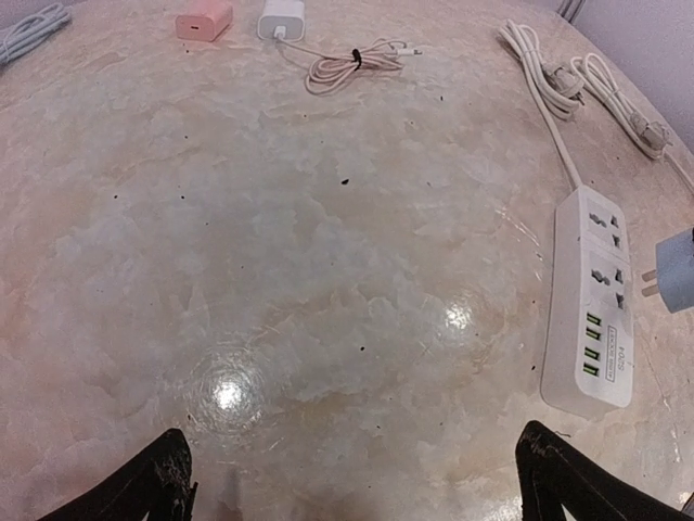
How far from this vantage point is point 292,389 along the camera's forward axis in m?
0.17

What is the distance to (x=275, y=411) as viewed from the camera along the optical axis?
6.52 inches

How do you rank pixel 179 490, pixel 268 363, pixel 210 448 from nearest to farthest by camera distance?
pixel 179 490
pixel 210 448
pixel 268 363

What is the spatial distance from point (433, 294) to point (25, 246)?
0.816ft

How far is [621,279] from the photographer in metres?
0.21

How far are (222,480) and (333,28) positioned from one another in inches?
15.39

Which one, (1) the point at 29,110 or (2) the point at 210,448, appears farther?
(1) the point at 29,110

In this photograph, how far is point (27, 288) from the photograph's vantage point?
16.5cm

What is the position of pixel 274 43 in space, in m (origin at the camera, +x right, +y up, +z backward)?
(-0.068, 0.200, -0.311)

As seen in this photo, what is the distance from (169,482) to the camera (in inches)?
3.17

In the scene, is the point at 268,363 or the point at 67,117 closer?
the point at 268,363

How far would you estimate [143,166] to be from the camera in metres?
0.22

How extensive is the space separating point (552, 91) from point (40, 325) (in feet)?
1.53

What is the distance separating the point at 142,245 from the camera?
193mm

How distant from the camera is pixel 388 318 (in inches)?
7.85

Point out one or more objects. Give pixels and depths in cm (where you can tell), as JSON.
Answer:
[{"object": "white charger", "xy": [284, 17], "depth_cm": 29.6}, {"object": "coiled cable", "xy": [351, 63]}, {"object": "white power strip", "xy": [591, 297], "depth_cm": 19.5}, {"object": "pink charger", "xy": [205, 20], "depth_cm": 28.0}]

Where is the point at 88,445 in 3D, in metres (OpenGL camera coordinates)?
(-0.123, -0.087, -0.137)

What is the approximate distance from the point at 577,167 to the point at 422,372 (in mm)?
255
